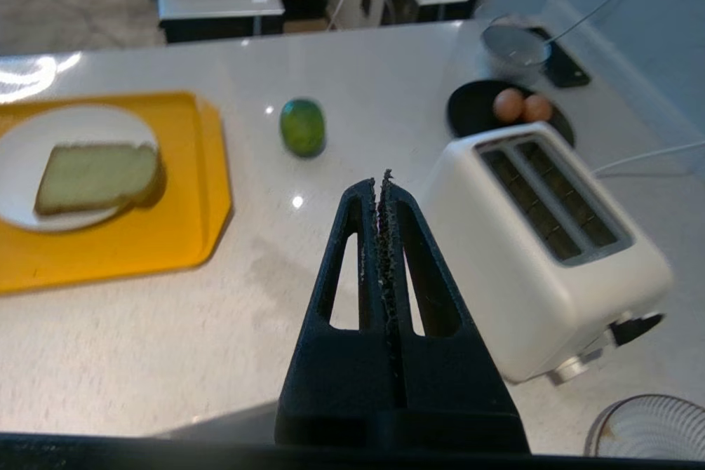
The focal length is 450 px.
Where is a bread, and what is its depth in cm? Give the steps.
Pixel: (96, 178)
Edge pixels: (41, 181), (163, 175)
Apparent size = sqrt((163 - 41)^2 + (181 - 175)^2) = 122 px
Physical size: about 13.9 cm
Depth = focal length * physical size / apparent size = 450 * 13.9 / 122 = 51.3 cm
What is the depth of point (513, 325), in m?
0.418
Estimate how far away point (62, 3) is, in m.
2.103
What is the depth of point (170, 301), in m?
0.490
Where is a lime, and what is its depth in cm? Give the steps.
Pixel: (302, 126)
Edge pixels: (302, 98), (302, 158)
Apparent size = 158 - 98 = 60 px
Physical size: about 8.0 cm
Depth = focal length * physical size / apparent size = 450 * 8.0 / 60 = 60.0 cm
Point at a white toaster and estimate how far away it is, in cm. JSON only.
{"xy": [548, 245], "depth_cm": 38.7}
